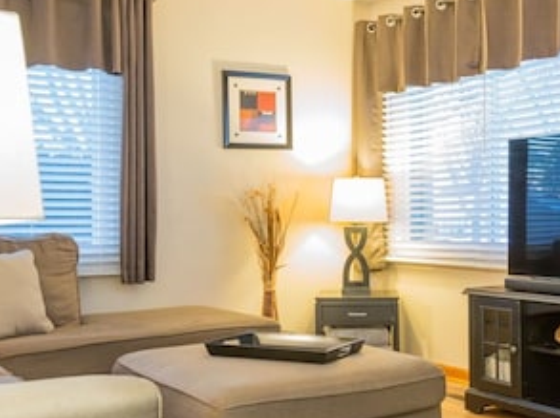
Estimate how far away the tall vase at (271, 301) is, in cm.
491.8
